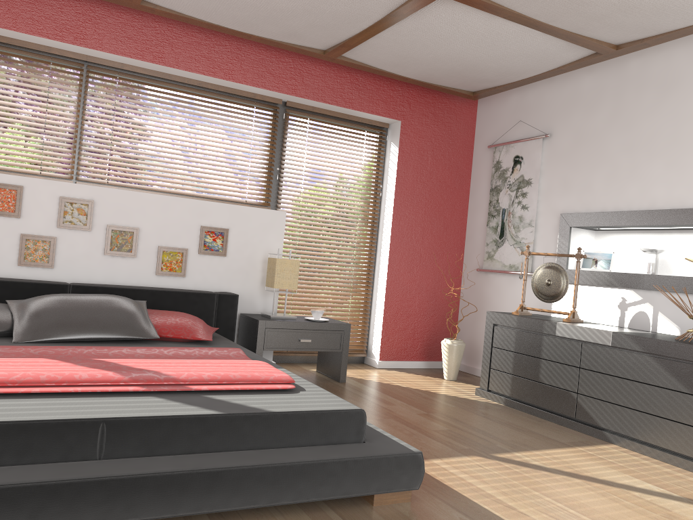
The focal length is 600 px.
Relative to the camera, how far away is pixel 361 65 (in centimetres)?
456

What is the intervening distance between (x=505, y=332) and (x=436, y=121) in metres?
2.08

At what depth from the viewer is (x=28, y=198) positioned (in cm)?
372

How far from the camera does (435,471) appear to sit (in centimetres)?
255

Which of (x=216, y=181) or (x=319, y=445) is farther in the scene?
(x=216, y=181)

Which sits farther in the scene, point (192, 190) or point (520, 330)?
point (192, 190)

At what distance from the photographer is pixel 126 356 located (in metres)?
2.71

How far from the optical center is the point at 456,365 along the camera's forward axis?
4770 mm

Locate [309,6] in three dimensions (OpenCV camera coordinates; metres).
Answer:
(-0.22, -1.48, 3.51)

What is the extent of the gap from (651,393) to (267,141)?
10.5 ft

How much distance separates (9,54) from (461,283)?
12.8 feet

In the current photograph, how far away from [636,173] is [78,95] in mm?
3780

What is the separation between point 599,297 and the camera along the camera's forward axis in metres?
4.13

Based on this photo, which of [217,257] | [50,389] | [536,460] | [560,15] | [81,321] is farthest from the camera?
[217,257]

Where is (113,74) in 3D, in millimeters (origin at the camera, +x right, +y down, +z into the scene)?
(-1646, -1307, 4237)

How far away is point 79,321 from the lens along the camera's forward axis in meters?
3.13

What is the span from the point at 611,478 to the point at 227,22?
3.44 m

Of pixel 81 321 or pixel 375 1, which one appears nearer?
pixel 81 321

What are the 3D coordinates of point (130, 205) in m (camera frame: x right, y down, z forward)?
(-1.44, -0.36, 4.01)

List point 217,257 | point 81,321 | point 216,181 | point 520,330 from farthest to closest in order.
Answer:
point 216,181 > point 217,257 > point 520,330 > point 81,321

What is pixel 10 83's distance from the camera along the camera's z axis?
389 centimetres

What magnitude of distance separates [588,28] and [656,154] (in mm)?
938

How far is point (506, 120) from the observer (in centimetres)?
511
